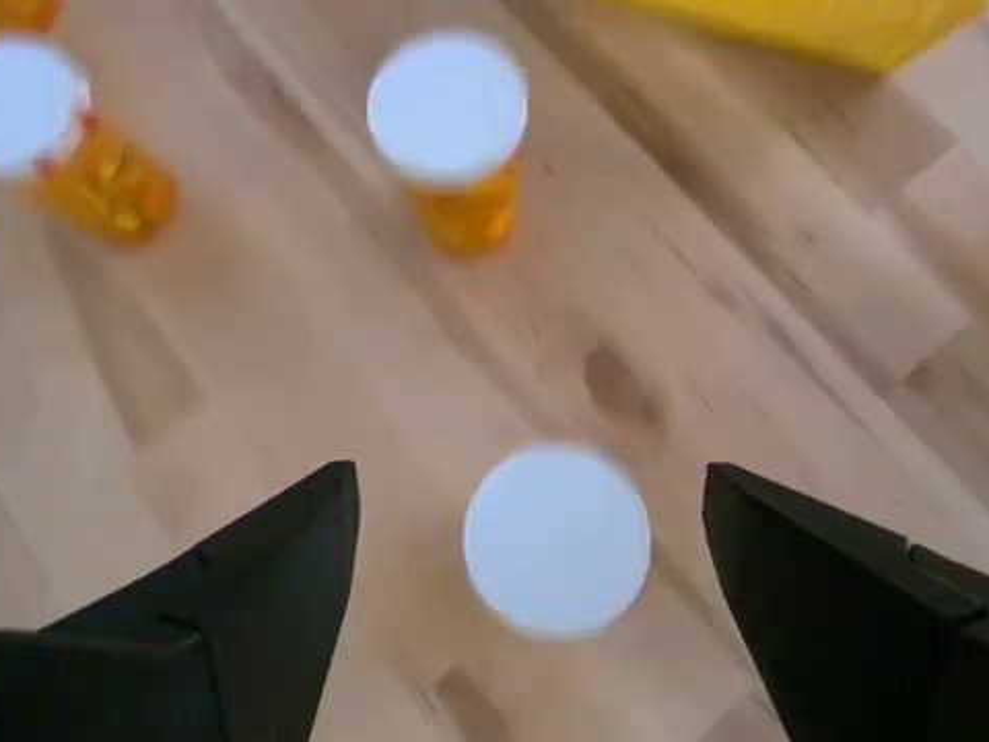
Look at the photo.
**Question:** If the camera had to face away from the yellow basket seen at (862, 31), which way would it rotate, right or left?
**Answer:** left

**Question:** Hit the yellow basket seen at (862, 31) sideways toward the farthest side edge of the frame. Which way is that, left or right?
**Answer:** left

